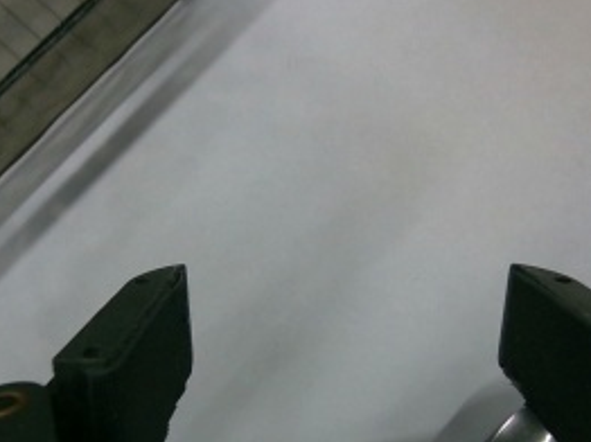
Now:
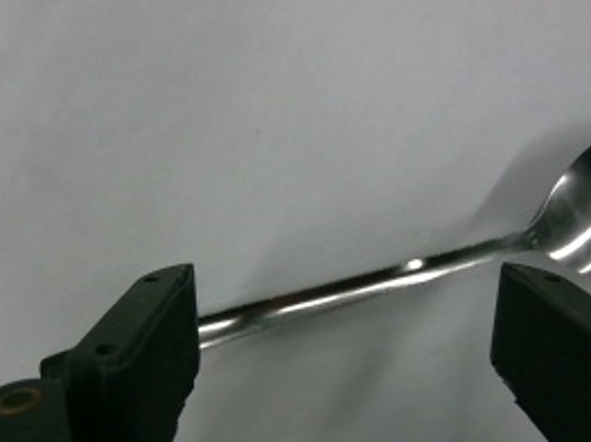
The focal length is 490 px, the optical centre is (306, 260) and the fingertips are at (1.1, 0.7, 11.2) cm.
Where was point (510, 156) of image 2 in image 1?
[468, 396]
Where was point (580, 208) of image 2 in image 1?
out of view
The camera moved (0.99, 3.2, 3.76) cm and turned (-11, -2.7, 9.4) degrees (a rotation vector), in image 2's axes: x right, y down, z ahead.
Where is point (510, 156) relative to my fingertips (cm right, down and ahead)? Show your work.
Same point in image 1: (468, 396)
Lens distortion: small
Corrected for the turn = (468, 396) rotated by (11, 2.7, -9.4) degrees = (501, 271)
Disparity in y = 271 − 156 = 115 px
Pixels from centre = 271 − 260 = 11 px
Depth = (focal length × move down − pixels from centre × move ahead) ÷ disparity = (490 × 3.2 − 11 × 3.76) ÷ 115 = (1568 − 41.36) ÷ 115 = 1526.64 ÷ 115 = 13.3 cm
Right of the camera = (x − centre x) × depth ÷ focal length = (510 − 306) × 13.3 ÷ 490 = 5.5 cm
Down from the camera = (y − centre y) × depth ÷ focal length = (156 − 260) × 13.3 ÷ 490 = -2.8 cm
From the fingertips = (right, down, depth) − fingertips = (5.5, -2.8, 13.3) − (1.1, 0.7, 11.2) = (4.4, -3.5, 2.1) cm
Is that point where the fingertips would close? no
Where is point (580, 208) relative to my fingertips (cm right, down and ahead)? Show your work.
Same point in image 1: out of view, so can't triangulate
Estimated depth ≈ 12.1 cm
Right of the camera = (x − centre x) × depth ÷ focal length = (580 − 306) × 12.1 ÷ 490 = 6.8 cm
Down from the camera = (y − centre y) × depth ÷ focal length = (208 − 260) × 12.1 ÷ 490 = -1.3 cm
From the fingertips = (right, down, depth) − fingertips = (6.8, -1.3, 12.1) − (1.1, 0.7, 11.2) = (5.7, -2.0, 0.9) cm
Is that point where the fingertips would close? no
